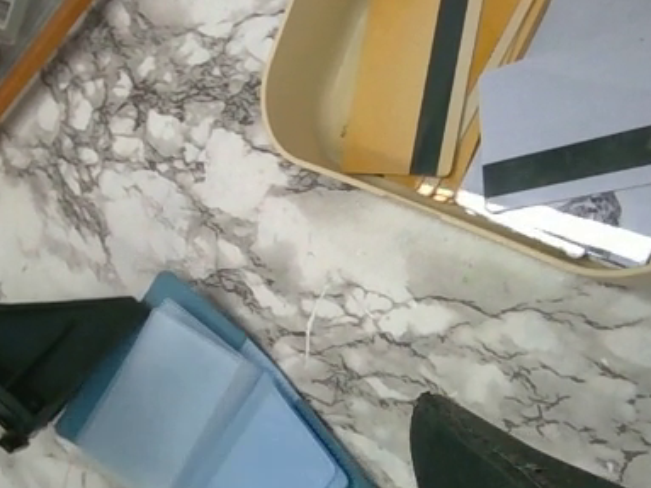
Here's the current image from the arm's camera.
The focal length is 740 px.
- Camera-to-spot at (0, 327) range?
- 13.6 inches
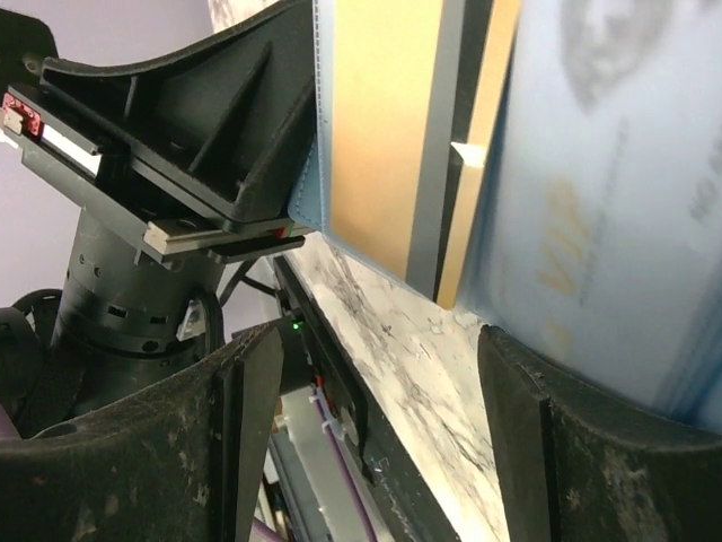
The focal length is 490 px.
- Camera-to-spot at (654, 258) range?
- 3.4 inches
